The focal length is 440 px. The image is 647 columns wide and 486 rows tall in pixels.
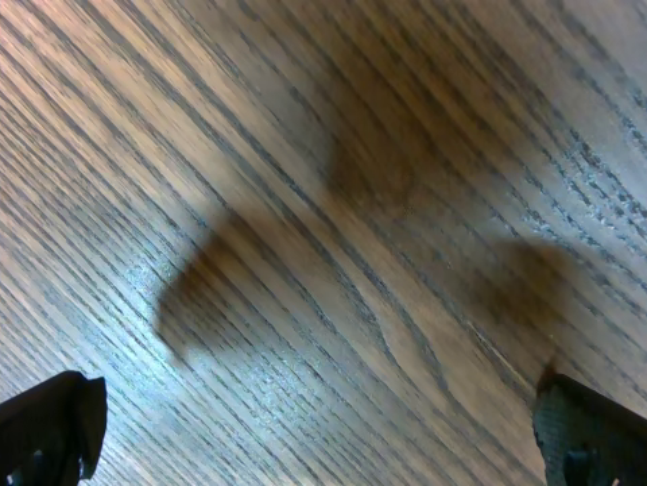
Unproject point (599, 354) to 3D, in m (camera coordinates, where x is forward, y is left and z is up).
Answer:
(0.096, -0.059, -0.024)

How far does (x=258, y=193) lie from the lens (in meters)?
0.095

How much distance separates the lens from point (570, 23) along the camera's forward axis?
0.078 meters

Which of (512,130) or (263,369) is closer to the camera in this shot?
(512,130)

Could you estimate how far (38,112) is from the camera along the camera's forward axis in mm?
97

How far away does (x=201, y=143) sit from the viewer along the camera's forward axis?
94 millimetres

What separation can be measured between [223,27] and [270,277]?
0.054 meters

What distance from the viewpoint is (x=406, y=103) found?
86 millimetres

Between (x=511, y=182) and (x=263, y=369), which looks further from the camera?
(x=263, y=369)

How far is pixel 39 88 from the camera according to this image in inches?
3.74

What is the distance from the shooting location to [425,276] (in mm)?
96

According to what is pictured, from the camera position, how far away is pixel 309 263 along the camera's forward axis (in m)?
0.099

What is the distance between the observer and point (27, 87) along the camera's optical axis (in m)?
0.095

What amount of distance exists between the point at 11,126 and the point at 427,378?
11.4 cm

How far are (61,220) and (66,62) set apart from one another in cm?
3.7

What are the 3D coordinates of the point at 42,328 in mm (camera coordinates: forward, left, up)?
(115, 77, -23)

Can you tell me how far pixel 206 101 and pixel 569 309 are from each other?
0.088 metres

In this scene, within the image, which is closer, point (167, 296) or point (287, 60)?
point (287, 60)

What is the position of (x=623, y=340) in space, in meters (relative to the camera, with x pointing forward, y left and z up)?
(0.094, -0.063, -0.021)

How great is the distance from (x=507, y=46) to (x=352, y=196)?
40mm

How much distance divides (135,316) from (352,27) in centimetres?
8.4
